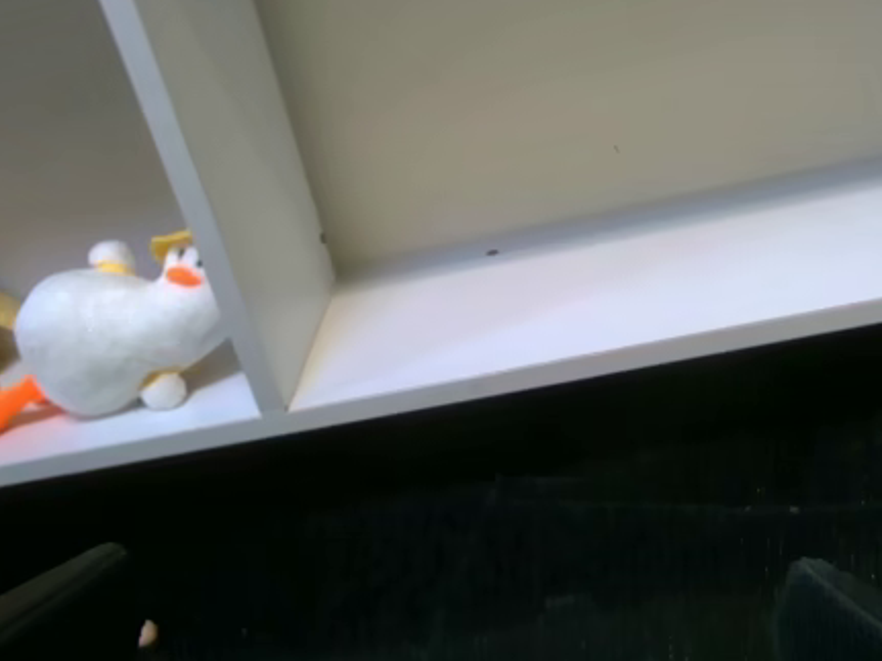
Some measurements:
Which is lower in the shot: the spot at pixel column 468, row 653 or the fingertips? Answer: The spot at pixel column 468, row 653
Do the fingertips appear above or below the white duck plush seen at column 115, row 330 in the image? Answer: Below
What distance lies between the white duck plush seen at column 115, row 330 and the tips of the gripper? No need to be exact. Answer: About 293 mm
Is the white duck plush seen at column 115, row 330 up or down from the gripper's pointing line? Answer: Down
